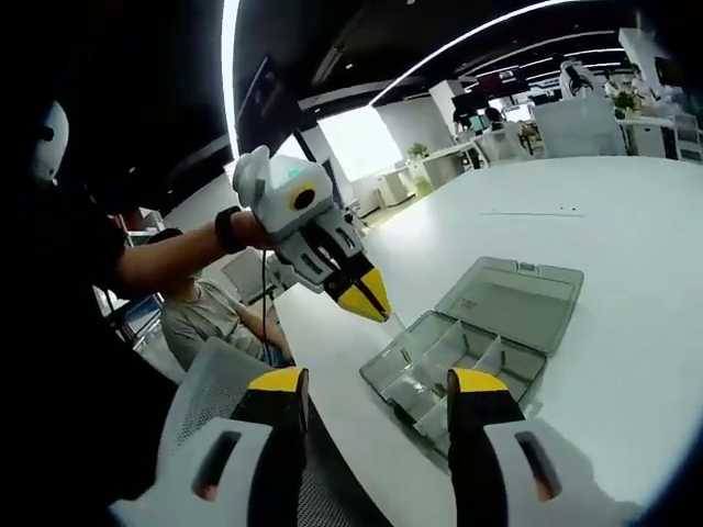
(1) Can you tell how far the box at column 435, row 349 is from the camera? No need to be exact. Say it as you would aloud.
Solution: Two hundred sixteen millimetres.
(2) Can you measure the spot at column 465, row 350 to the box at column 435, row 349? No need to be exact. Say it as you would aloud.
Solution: Fifty-six millimetres.
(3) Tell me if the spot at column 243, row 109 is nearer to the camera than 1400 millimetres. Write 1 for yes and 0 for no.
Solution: 1
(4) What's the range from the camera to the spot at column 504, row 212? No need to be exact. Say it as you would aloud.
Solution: Five hundred eight millimetres.
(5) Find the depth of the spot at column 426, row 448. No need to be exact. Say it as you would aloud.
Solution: One hundred sixty-four millimetres.
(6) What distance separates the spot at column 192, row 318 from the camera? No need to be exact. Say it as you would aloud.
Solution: Seven hundred seven millimetres.
